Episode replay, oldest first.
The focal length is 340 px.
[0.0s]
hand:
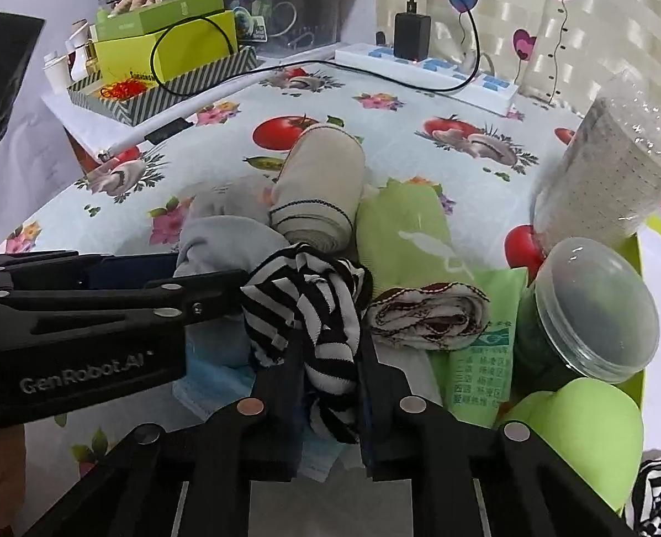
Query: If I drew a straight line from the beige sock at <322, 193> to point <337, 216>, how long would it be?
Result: 1.4 cm
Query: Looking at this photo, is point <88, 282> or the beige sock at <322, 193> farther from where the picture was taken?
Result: the beige sock at <322, 193>
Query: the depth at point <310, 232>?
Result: 16.7 cm
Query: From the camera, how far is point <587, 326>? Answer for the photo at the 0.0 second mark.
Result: 10.3 cm
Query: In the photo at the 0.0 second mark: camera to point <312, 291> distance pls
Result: 11.9 cm
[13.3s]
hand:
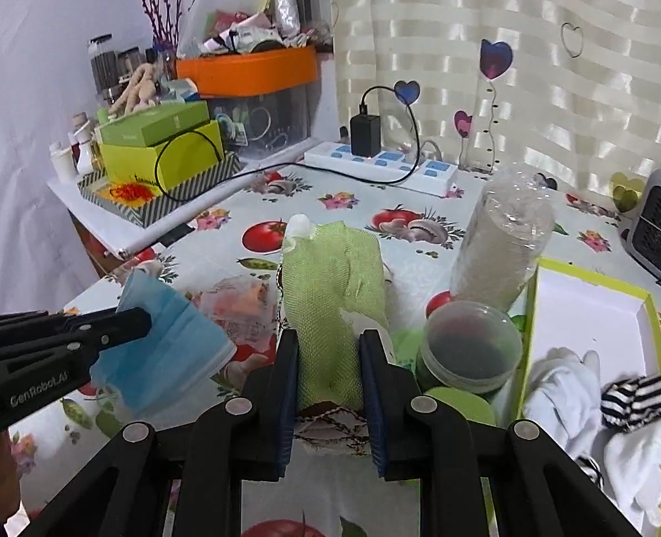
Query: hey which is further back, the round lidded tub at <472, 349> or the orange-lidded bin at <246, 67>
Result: the orange-lidded bin
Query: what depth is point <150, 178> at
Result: 52.2 cm
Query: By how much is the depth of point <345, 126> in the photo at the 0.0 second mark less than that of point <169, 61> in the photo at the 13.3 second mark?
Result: 35.3 cm
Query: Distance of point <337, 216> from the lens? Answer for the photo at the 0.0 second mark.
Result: 17.0 cm
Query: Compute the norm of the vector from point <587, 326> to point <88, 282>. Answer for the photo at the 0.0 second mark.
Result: 21.4 cm
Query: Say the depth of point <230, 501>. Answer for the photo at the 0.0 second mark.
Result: 5.0 cm
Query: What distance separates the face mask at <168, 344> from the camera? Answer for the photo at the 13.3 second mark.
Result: 19.6 cm
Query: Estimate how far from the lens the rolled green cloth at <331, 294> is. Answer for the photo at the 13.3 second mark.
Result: 13.3 cm
